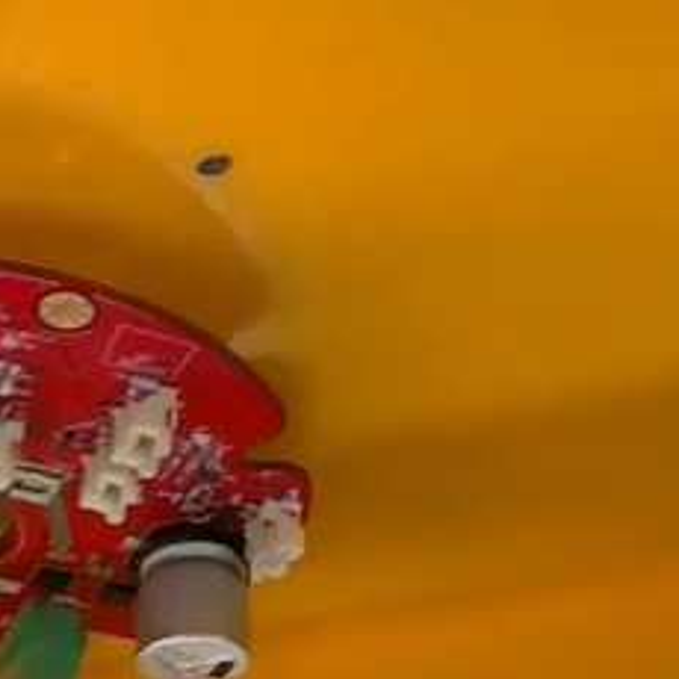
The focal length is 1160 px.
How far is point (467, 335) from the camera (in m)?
0.16
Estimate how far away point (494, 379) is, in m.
0.17
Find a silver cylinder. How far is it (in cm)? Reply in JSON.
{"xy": [190, 615], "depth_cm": 15.5}
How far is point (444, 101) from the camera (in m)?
0.14
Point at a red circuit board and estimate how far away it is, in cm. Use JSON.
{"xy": [57, 364], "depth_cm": 14.0}
